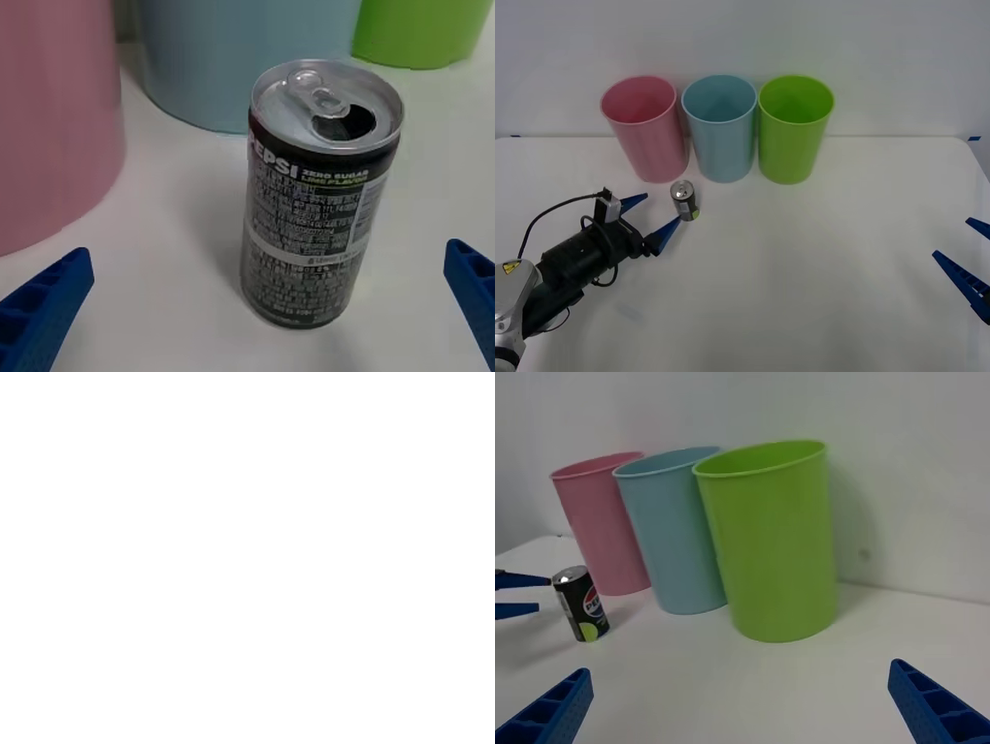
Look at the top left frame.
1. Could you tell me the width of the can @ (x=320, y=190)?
4.8 cm
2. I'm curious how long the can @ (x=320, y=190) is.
11.2 cm
